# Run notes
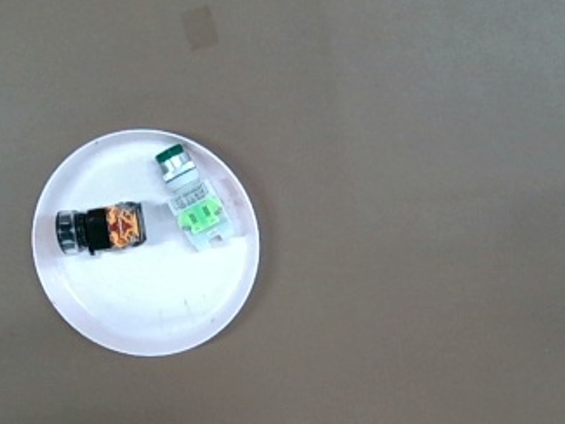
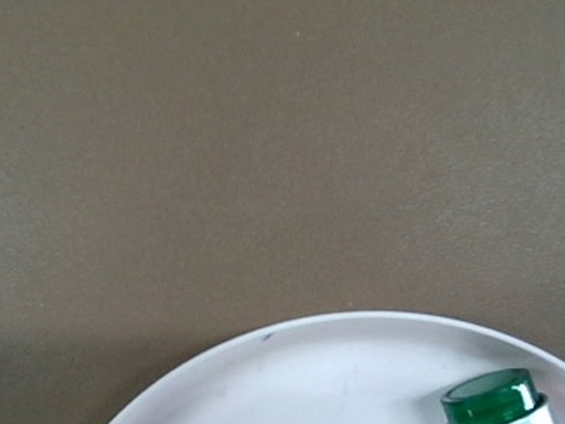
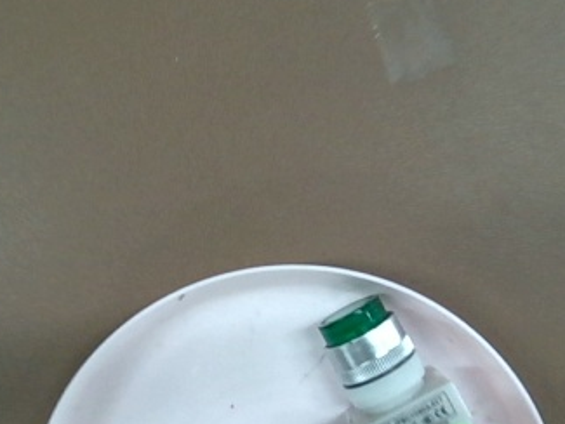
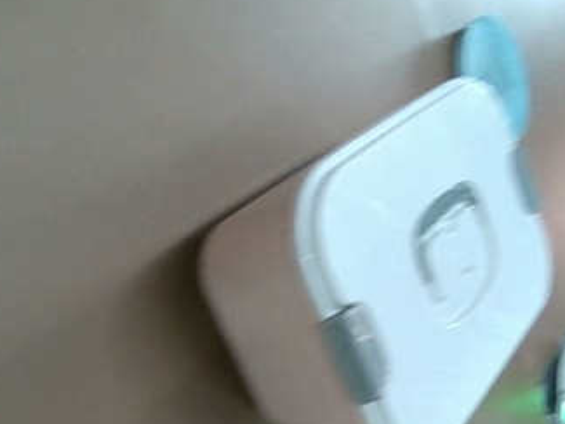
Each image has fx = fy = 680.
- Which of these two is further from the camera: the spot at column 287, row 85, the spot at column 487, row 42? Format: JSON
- {"estimate": "spot at column 487, row 42"}
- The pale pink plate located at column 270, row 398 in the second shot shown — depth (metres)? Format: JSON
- {"estimate_m": 0.180}
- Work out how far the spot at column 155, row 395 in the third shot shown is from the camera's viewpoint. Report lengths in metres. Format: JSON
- {"estimate_m": 0.236}
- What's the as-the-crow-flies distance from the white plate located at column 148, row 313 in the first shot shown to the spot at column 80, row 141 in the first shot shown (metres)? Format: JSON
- {"estimate_m": 0.152}
